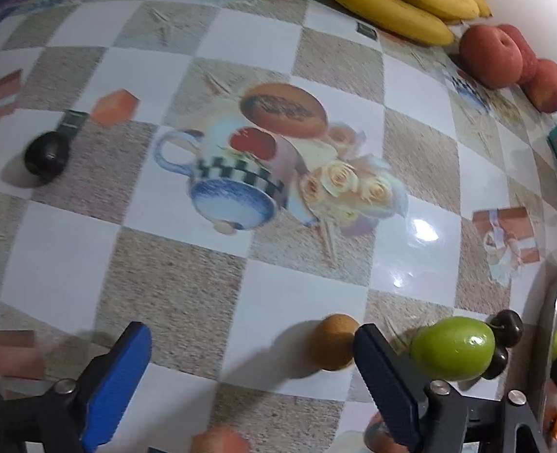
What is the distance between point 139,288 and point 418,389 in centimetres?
12.4

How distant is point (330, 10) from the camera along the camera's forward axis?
0.703 ft

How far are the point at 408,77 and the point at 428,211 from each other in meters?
0.11

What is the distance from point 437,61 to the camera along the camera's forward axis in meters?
0.23

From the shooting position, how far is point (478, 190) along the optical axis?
0.615 feet

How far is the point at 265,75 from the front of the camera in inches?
6.92

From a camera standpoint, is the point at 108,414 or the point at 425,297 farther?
the point at 425,297

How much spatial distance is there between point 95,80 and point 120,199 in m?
0.10

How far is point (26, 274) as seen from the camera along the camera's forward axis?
11.7 centimetres

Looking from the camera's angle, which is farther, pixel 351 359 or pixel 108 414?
pixel 351 359

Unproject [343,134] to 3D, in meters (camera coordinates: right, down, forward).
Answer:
(0.040, -0.056, 0.174)

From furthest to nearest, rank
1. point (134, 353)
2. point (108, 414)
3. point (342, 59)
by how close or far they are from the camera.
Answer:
point (342, 59) → point (134, 353) → point (108, 414)

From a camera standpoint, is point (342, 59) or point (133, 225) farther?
point (342, 59)

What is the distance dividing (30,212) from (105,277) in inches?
2.53

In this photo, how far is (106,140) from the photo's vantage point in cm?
14.6

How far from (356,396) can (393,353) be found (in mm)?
68

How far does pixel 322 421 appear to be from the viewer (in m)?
0.13

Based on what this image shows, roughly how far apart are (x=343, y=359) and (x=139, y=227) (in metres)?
0.12

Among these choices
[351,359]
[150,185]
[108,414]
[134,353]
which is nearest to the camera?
[108,414]

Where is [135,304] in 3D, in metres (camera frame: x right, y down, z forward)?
(-0.068, 0.037, 0.127)

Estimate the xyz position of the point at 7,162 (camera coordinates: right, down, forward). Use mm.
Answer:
(-171, -45, 129)

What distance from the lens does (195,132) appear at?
15.6 cm

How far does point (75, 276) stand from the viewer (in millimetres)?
123
